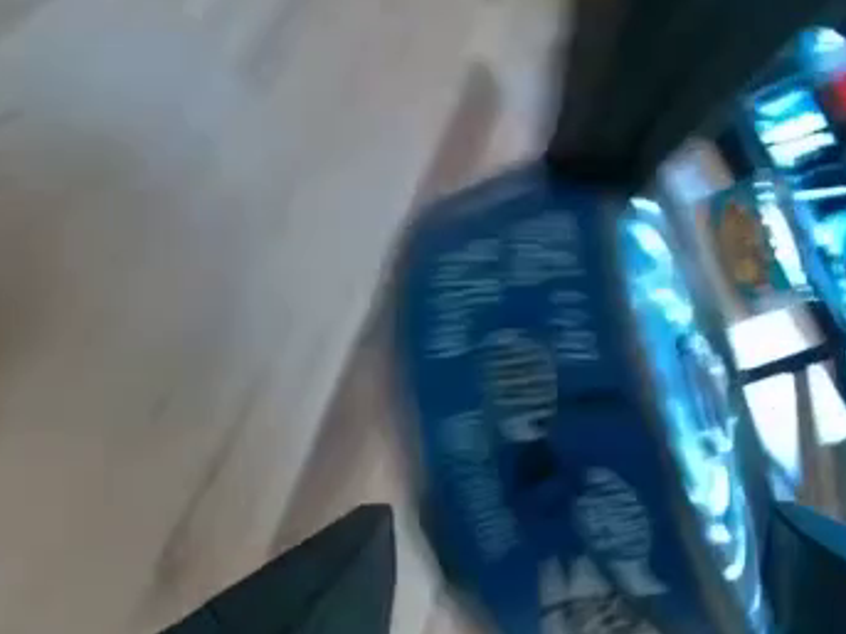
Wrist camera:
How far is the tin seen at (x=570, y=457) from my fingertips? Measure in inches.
1.0 inches
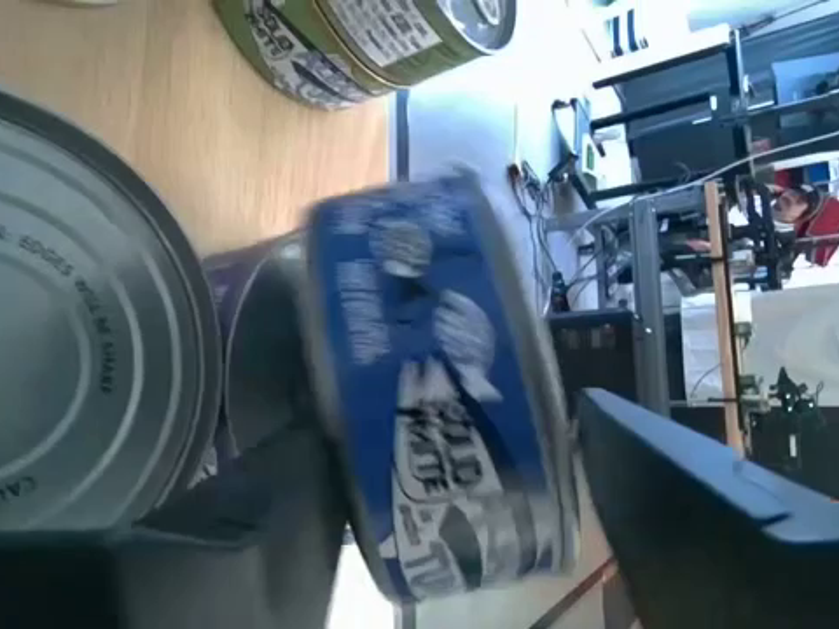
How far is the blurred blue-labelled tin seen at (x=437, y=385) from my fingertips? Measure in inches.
1.0 inches
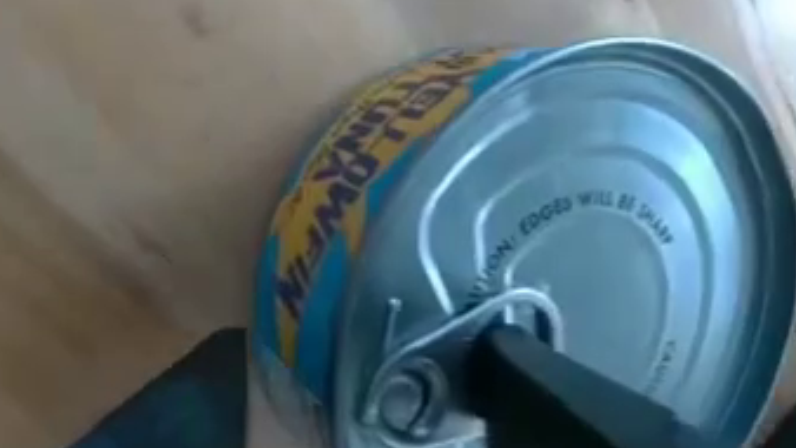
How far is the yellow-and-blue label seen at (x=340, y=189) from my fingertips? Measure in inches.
1.1 inches
